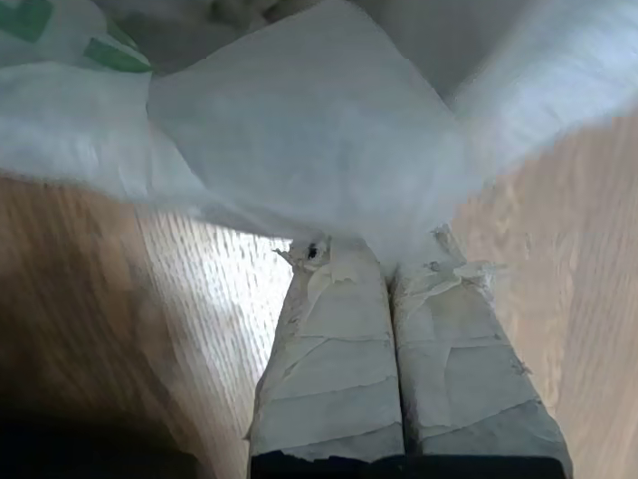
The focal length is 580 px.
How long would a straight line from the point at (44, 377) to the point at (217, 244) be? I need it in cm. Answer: 17.5 cm
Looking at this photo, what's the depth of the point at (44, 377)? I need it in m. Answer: 0.472 m
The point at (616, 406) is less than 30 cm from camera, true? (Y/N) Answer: N
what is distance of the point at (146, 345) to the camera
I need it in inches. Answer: 19.1 in
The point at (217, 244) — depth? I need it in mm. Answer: 461 mm
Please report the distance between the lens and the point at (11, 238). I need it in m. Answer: 0.413 m
